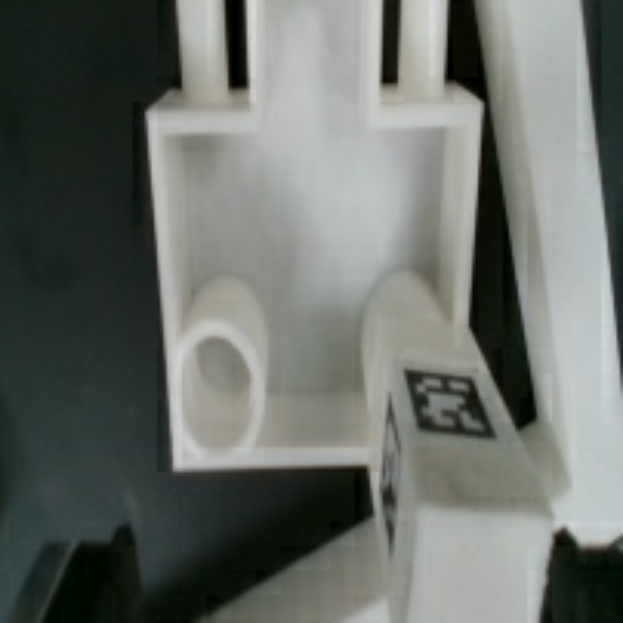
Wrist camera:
the surface at (294, 152) z-depth (millimeters) ... 176
the surface at (445, 470) distance from lens (millimeters) ... 115
lens-to-surface at (331, 402) distance (millimeters) ... 191
the surface at (84, 405) depth (from camera) (millimeters) ... 197
